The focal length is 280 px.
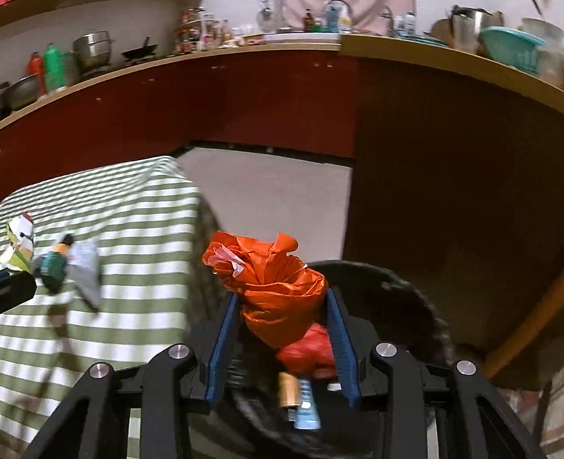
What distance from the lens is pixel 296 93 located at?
1.490 meters

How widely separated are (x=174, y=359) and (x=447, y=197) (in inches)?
20.04

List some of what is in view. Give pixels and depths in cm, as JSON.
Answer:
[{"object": "orange plastic bag", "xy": [274, 288], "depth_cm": 11.0}, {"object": "small dark bottle", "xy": [53, 264], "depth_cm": 20.4}, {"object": "dark round trash bin", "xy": [411, 301], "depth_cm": 26.9}, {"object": "dark red kitchen counter", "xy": [277, 94], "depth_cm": 153.8}]

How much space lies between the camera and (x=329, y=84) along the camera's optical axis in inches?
54.17

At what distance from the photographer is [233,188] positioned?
4.970 feet

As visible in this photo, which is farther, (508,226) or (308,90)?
(308,90)

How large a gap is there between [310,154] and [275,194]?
0.509 m

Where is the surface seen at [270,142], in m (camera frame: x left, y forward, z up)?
(0.074, 1.768, 0.582)

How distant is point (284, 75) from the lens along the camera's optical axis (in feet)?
4.739

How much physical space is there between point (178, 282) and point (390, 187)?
16.38 inches

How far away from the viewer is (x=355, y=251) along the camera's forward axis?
2.021 ft

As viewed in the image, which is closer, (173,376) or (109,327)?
(173,376)

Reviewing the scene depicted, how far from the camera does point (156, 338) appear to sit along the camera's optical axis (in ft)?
0.555

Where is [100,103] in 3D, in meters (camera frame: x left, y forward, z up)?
(1.012, 1.170, 0.703)

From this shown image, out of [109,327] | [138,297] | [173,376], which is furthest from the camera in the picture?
[138,297]

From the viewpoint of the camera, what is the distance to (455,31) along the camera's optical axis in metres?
0.512

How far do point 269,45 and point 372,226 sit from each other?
136.3 centimetres

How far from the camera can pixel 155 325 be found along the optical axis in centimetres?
17.8
